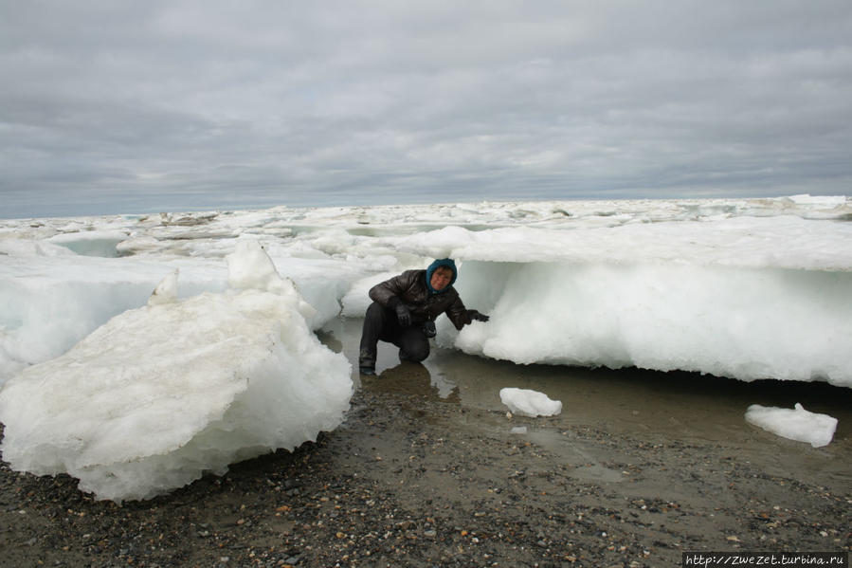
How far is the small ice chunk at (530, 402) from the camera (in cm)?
287.7
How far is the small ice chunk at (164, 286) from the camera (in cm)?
286.7
